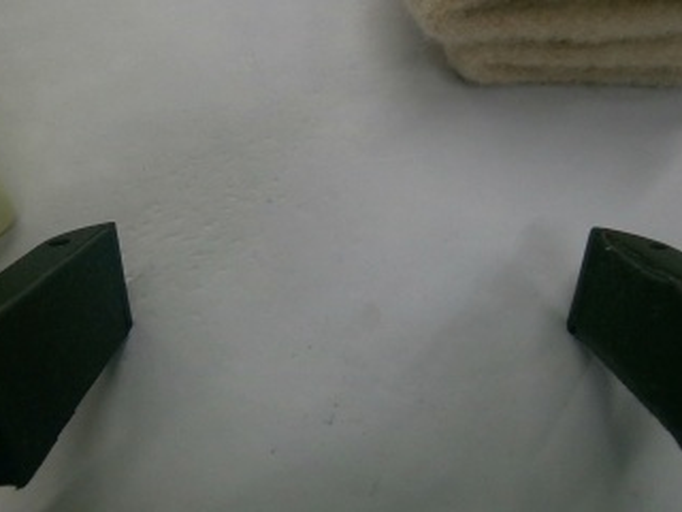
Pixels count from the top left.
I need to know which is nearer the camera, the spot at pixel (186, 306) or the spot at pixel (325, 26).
spot at pixel (186, 306)
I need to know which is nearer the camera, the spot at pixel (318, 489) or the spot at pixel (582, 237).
spot at pixel (318, 489)
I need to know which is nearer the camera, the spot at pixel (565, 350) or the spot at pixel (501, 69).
spot at pixel (565, 350)
